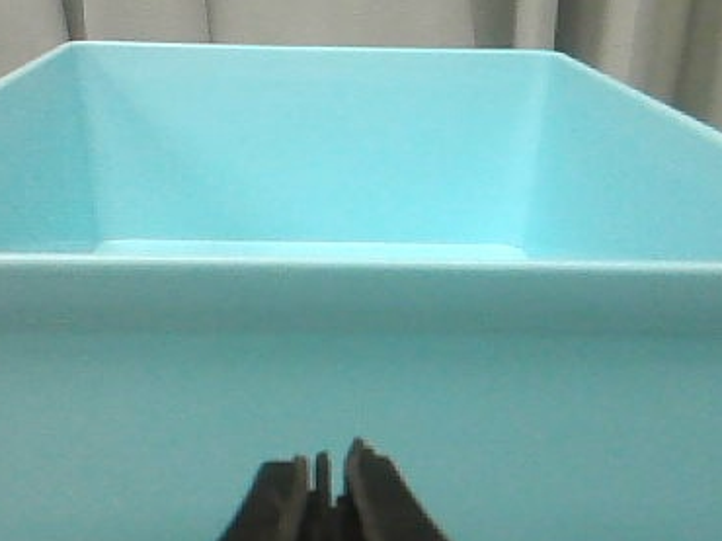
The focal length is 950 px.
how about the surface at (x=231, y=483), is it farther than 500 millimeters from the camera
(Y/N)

N

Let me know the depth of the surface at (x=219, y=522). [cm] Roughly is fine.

20 centimeters

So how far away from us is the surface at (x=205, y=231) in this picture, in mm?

490 millimeters

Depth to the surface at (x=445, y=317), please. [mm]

182 millimeters

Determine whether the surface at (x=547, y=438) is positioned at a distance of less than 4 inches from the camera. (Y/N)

N

